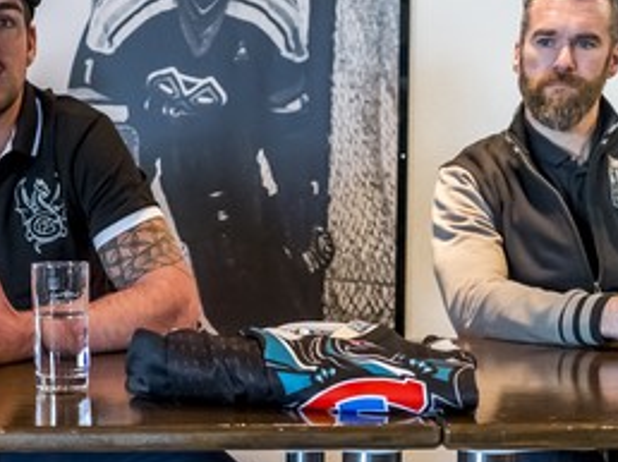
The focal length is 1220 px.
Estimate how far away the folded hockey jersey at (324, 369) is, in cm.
131.8
